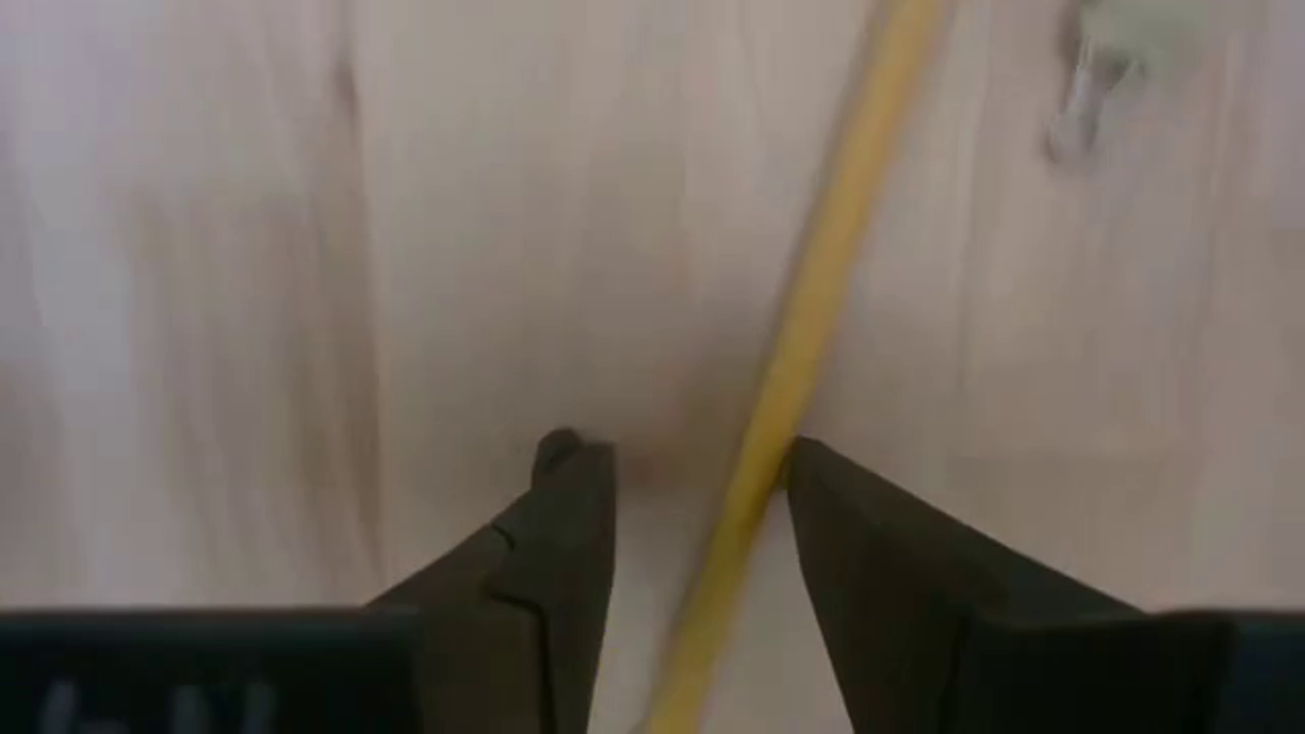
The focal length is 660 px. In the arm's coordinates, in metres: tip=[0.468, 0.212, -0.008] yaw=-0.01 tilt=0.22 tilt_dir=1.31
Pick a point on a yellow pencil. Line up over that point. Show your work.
Yellow pencil: pixel (804, 349)
Where the gripper would land: (716, 477)
Offset right in the image: about 0.013 m
Offset up in the image: about 0.021 m
Image right, in the arm's axes = (cos(yaw), sin(yaw)) = (cos(-0.01), sin(-0.01)) = (1.000, -0.010)
Image up, in the arm's axes = (-sin(yaw), cos(yaw)) = (0.010, 1.000)
Move = offset right * image right + offset up * image up = 0.013 * (1.000, -0.010) + 0.021 * (0.010, 1.000) = (0.013, 0.021) m
Target = tip + move = (0.468, 0.212) + (0.013, 0.021) = (0.481, 0.233) m
Length of the move = sqrt(0.013^2 + 0.021^2) = 0.025 m
Lined up already (within 0.02 m)? 0.025 >= 0.02, so no
